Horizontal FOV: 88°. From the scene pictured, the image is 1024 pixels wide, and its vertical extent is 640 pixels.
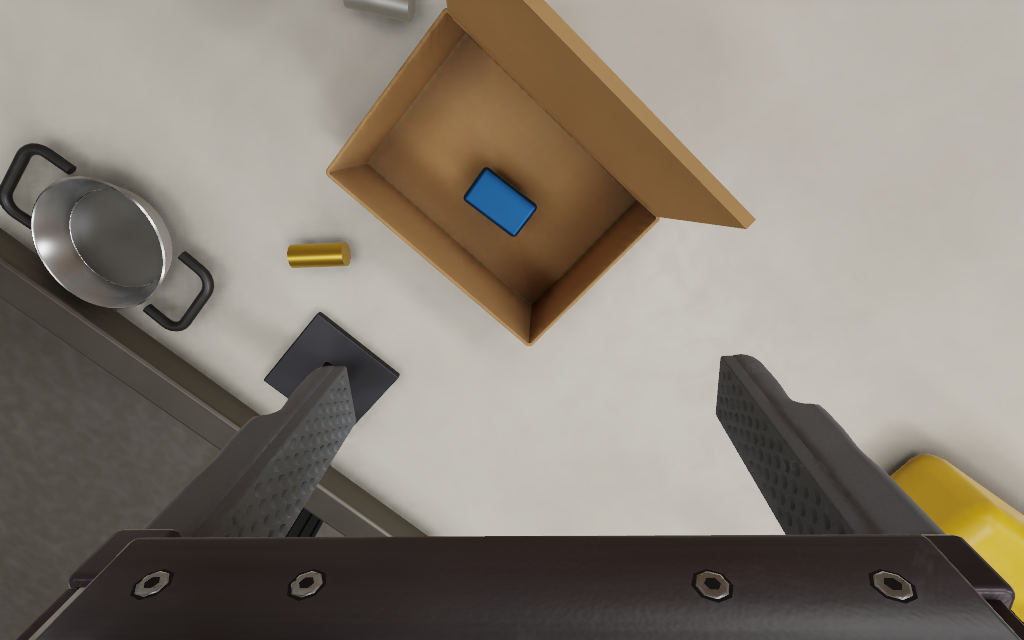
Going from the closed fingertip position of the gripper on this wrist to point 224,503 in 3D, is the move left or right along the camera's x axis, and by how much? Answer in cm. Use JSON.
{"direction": "left", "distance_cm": 6.2}

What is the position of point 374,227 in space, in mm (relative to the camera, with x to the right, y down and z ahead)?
(-125, -84, 485)

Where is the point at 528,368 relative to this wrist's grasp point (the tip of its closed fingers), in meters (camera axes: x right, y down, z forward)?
(0.011, 0.027, 0.364)

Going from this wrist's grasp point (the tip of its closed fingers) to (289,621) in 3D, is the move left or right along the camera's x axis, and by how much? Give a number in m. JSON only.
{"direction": "left", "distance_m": 0.032}

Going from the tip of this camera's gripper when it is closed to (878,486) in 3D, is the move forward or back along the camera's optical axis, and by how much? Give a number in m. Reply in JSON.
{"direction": "back", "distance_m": 0.065}

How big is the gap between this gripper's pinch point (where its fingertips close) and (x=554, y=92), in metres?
0.210

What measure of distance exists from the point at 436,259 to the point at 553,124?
0.498ft

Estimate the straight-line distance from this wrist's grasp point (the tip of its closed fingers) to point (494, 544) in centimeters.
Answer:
9.1

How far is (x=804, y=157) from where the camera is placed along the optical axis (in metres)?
0.443

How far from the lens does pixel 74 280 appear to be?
0.497 meters

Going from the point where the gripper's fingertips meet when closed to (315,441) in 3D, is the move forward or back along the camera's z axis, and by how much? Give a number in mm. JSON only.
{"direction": "back", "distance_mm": 23}

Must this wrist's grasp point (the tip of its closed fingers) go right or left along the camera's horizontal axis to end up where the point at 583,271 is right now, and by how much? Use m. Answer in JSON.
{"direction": "right", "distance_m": 0.053}

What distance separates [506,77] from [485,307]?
7.42 inches

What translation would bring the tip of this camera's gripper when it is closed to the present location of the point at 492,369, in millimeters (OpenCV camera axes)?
(-25, 28, 367)

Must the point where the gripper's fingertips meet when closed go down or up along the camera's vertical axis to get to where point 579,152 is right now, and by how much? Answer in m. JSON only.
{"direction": "up", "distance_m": 0.162}

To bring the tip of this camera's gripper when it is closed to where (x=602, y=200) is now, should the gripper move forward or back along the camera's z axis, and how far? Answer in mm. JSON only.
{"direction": "forward", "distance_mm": 299}

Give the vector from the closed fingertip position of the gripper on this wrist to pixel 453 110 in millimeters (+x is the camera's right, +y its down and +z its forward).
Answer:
(-54, -195, 280)

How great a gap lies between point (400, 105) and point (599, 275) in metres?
0.203

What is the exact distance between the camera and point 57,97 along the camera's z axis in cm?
46.0

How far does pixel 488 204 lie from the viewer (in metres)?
0.437
